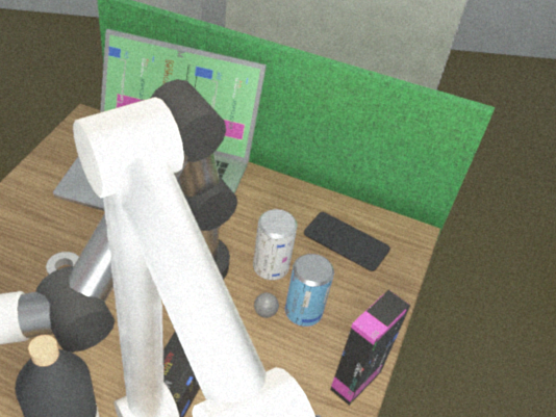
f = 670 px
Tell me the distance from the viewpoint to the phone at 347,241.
1.27 m
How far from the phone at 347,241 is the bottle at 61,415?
0.68 m
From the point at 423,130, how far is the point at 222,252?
0.48 m
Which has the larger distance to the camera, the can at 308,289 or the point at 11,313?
the can at 308,289
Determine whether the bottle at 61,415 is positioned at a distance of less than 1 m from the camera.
yes
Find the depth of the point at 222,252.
1.19 m
